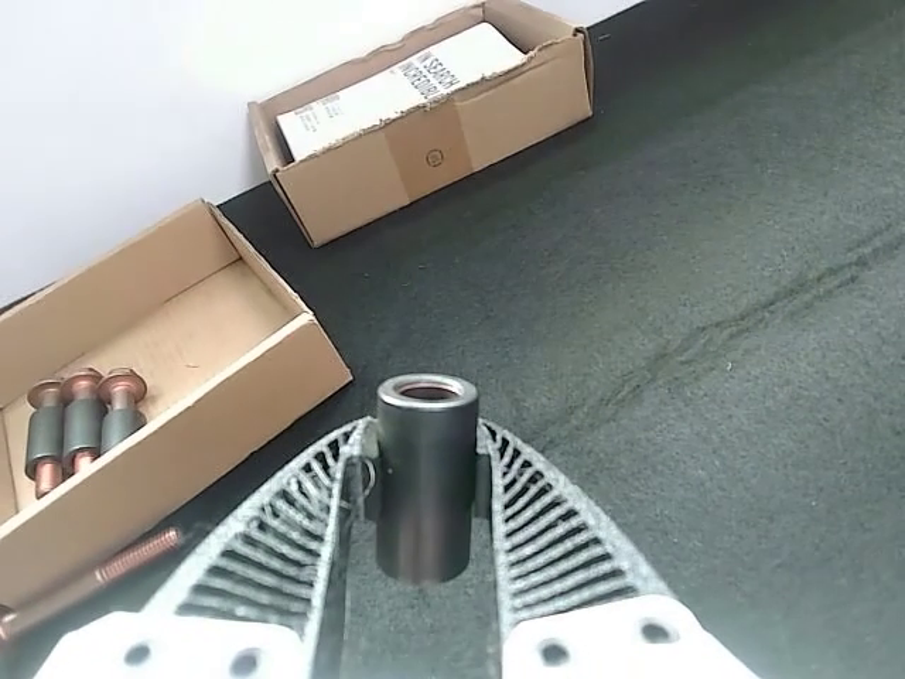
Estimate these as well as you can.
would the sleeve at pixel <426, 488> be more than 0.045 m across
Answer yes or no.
No.
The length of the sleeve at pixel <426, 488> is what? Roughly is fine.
0.04 m.
